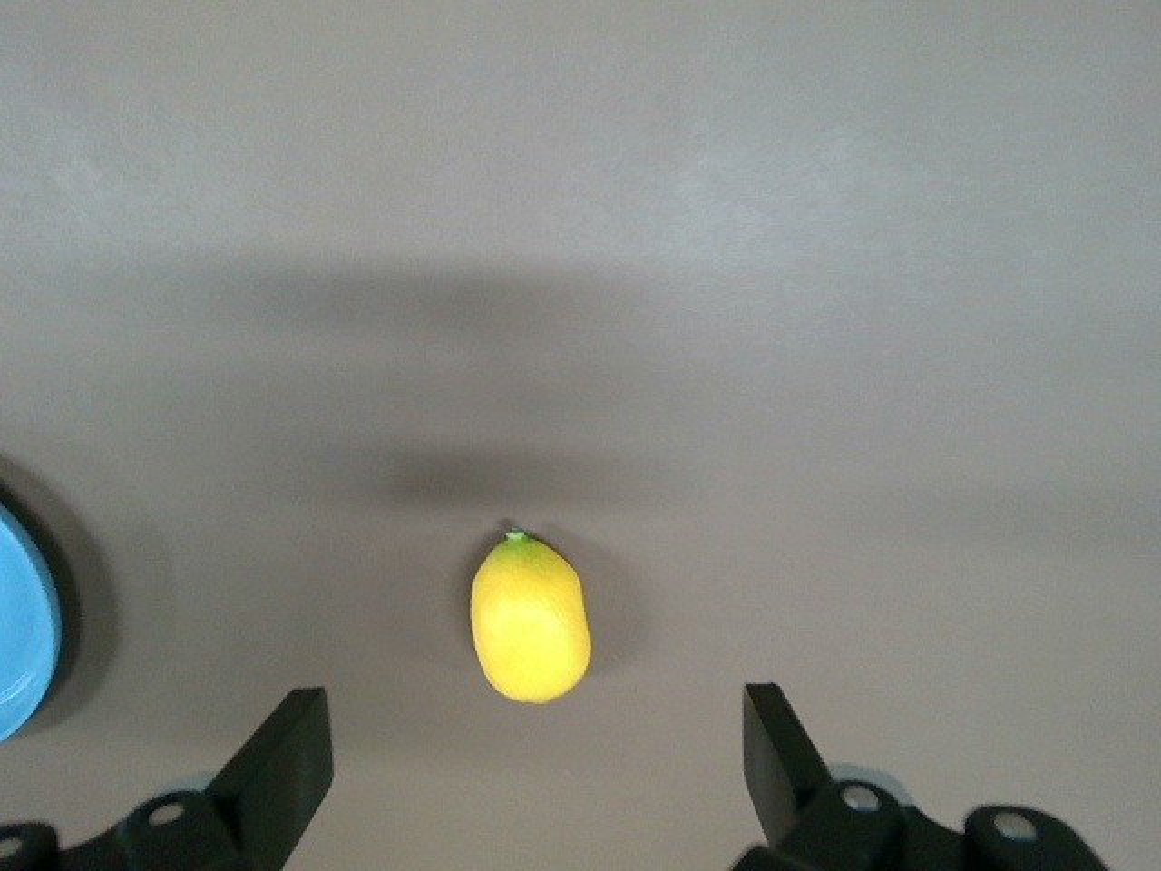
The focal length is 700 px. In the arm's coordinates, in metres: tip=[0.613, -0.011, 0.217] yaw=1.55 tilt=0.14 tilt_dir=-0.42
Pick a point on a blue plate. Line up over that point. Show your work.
Blue plate: at (29, 606)
Going straight down, the gripper lands at: (582, 452)
Offset right in the picture ≈ -0.312 m
Offset up in the picture ≈ -0.086 m
Picture right, in the arm's axes = (cos(yaw), sin(yaw)) = (cos(1.55), sin(1.55)) = (0.021, 1.000)
Picture up, in the arm's axes = (-sin(yaw), cos(yaw)) = (-1.000, 0.021)
Move = offset right × picture right + offset up × picture up = -0.312 × (0.021, 1.000) + (-0.086) × (-1.000, 0.021) = (0.079, -0.314) m
Goal = tip + move = (0.613, -0.011) + (0.079, -0.314) = (0.692, -0.325) m
Distance to move = √(0.079² + (-0.314)²) = 0.324 m
Lined up before moving (within 0.02 m)? 0.324 ≥ 0.02, so no
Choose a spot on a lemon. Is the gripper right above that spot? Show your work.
Lemon: at (530, 626)
Going straight down, the gripper lands at: (582, 452)
Offset right in the picture ≈ -0.024 m
Offset up in the picture ≈ -0.072 m
Picture right, in the arm's axes = (cos(yaw), sin(yaw)) = (cos(1.55), sin(1.55)) = (0.021, 1.000)
Picture up, in the arm's axes = (-sin(yaw), cos(yaw)) = (-1.000, 0.021)
Move = offset right × picture right + offset up × picture up = -0.024 × (0.021, 1.000) + (-0.072) × (-1.000, 0.021) = (0.071, -0.026) m
Goal = tip + move = (0.613, -0.011) + (0.071, -0.026) = (0.684, -0.037) m
Distance to move = √(0.071² + (-0.026)²) = 0.076 m
Lined up (within 0.02 m)? 0.076 ≥ 0.02, so no
